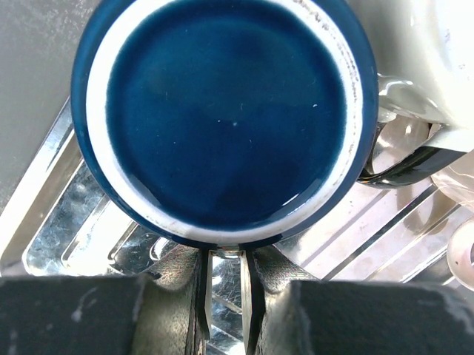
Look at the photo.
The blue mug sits 8.3 centimeters from the gripper's fingertips.
